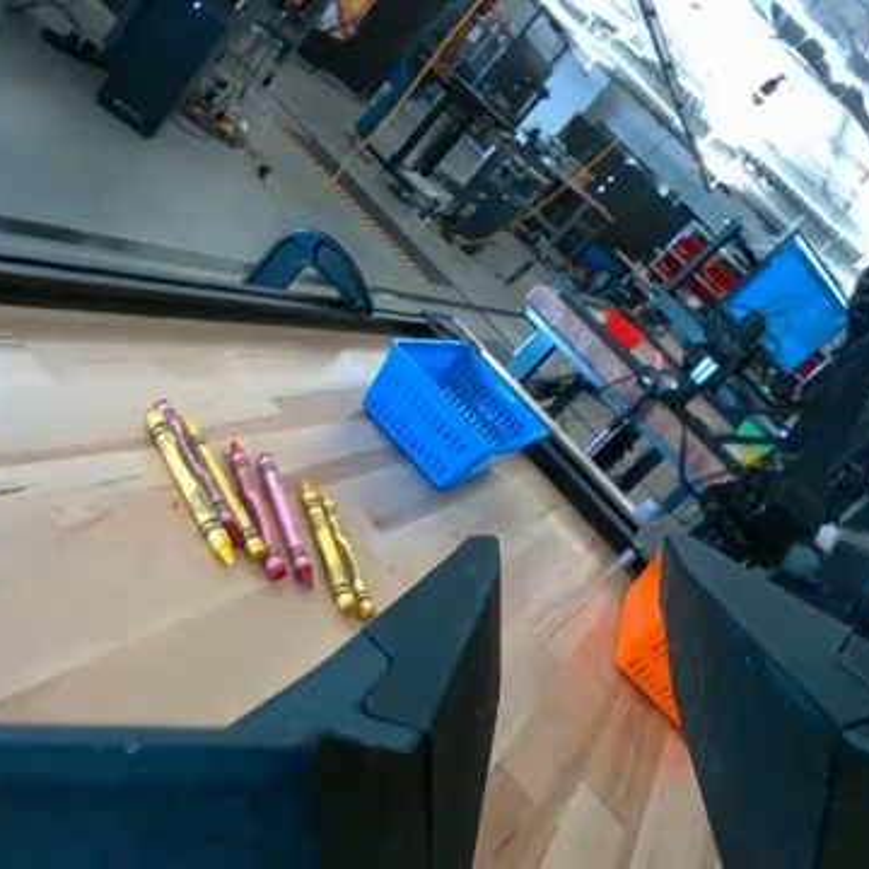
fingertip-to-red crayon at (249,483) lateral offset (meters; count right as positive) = -0.15
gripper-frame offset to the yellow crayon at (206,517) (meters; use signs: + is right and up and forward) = -0.15, -0.10, 0.23
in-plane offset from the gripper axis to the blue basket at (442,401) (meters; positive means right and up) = -0.07, -0.11
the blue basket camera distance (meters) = 0.55
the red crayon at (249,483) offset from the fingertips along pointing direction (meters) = 0.27
